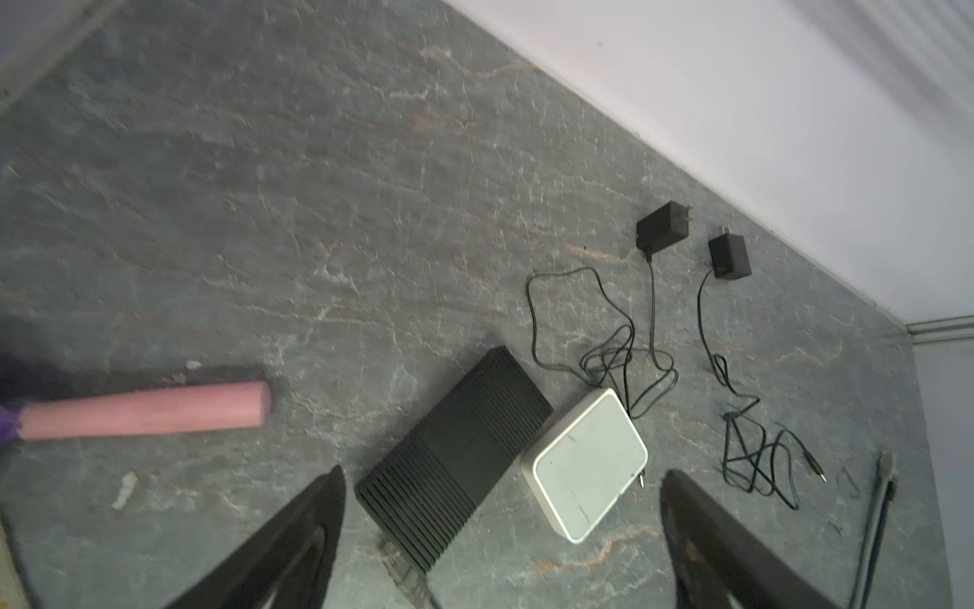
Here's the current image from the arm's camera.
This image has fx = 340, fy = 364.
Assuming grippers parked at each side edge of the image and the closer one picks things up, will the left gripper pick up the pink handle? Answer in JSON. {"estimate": "yes"}
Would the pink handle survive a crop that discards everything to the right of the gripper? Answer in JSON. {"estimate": "yes"}
